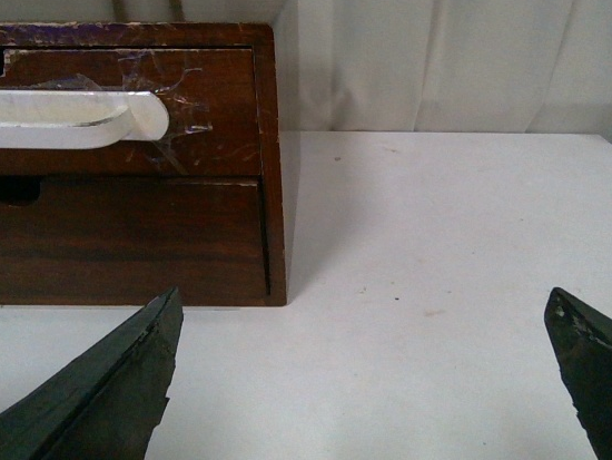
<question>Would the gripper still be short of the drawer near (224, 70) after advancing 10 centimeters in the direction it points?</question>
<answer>yes</answer>
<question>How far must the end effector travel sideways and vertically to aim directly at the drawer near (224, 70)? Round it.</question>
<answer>left 6 centimeters, up 1 centimeter</answer>
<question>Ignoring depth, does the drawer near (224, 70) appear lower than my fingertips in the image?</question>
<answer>no</answer>
